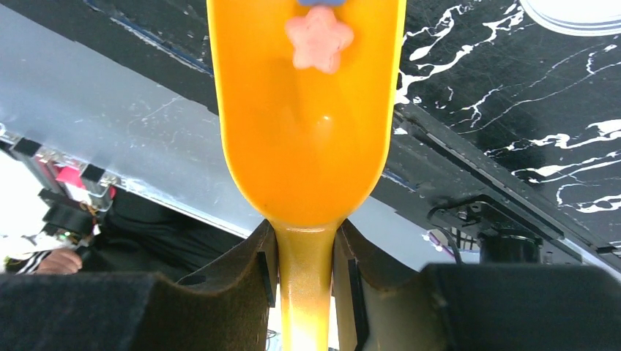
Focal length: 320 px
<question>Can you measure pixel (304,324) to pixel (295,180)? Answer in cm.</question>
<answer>6.6 centimetres or so.</answer>
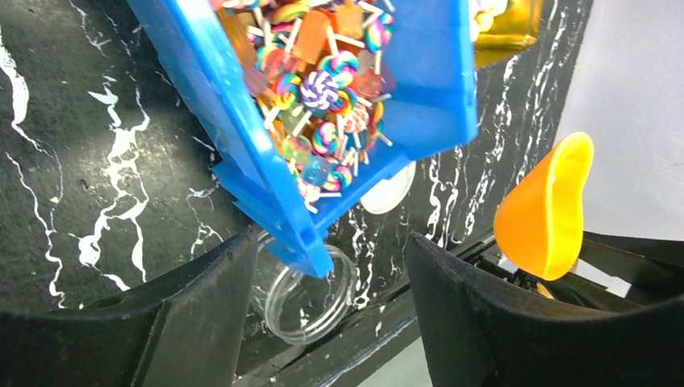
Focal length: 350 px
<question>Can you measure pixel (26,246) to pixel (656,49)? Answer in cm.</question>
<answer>81.8 centimetres or so.</answer>
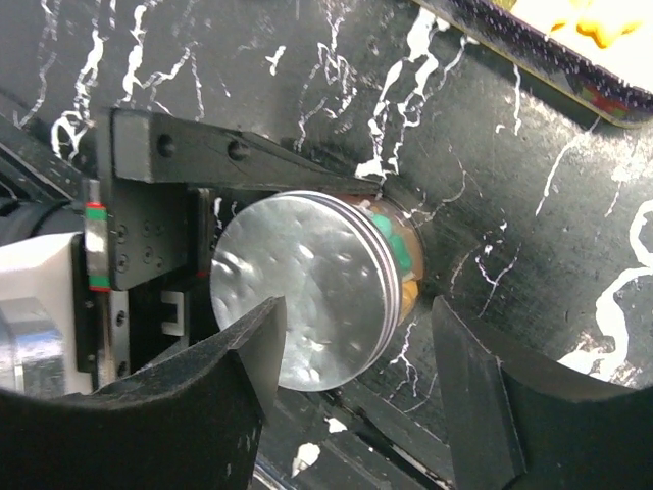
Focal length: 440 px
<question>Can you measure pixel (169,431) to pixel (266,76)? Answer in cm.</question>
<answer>22.4 centimetres or so.</answer>
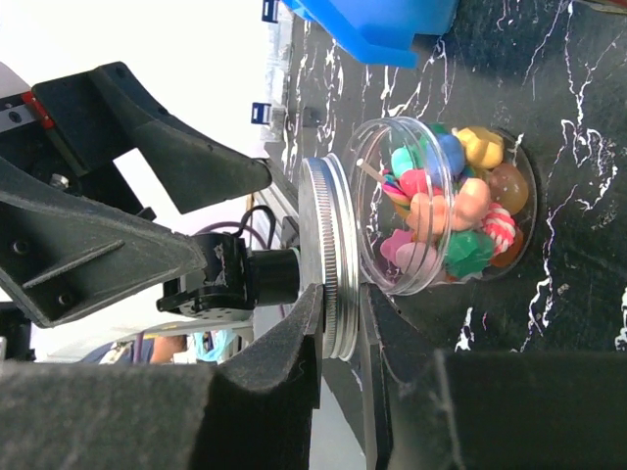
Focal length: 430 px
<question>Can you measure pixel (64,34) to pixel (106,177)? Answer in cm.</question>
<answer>42.9 centimetres or so.</answer>
